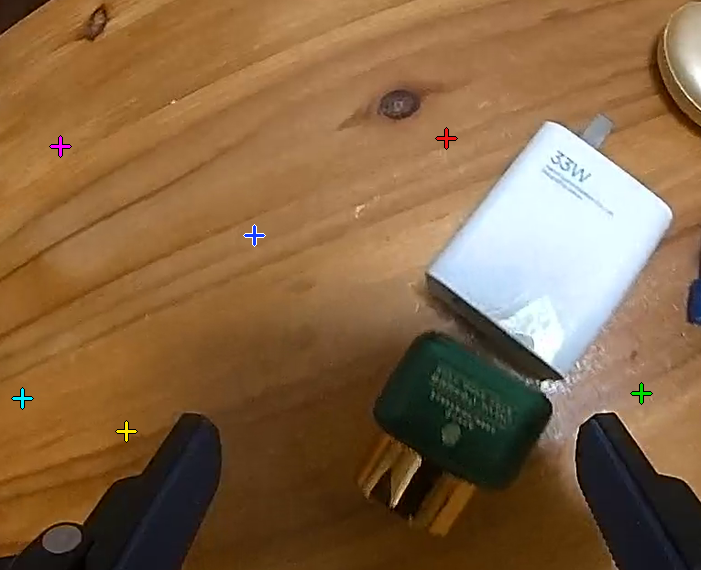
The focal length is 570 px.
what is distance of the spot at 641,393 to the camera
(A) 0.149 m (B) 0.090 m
(A)
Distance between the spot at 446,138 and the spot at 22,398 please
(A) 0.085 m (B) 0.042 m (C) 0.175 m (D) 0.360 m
(C)
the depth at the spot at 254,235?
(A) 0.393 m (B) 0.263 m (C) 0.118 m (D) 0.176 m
(D)
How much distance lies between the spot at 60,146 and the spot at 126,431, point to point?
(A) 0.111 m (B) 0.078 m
(A)
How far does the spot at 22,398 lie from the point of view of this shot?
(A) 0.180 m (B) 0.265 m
(A)
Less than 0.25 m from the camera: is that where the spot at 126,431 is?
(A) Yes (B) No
(A)
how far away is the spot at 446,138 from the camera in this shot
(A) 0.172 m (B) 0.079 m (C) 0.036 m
(A)
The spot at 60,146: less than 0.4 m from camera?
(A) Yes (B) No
(A)
